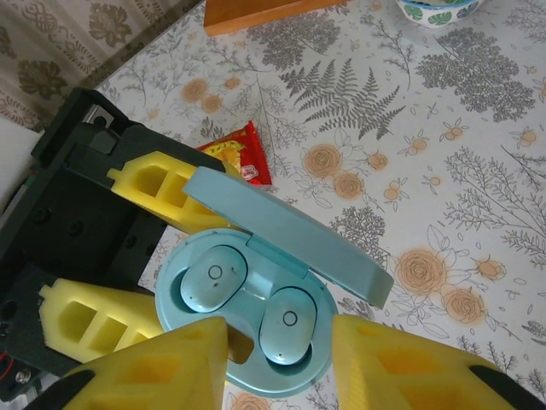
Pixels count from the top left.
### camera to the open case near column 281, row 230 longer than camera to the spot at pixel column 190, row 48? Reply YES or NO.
NO

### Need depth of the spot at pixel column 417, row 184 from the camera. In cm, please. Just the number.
32.2

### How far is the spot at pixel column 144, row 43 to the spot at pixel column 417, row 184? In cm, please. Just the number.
53.6

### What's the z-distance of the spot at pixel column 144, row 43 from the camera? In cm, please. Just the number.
59.6

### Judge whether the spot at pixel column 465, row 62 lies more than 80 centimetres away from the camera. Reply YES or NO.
NO

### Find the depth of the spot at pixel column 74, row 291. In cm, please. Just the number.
10.4

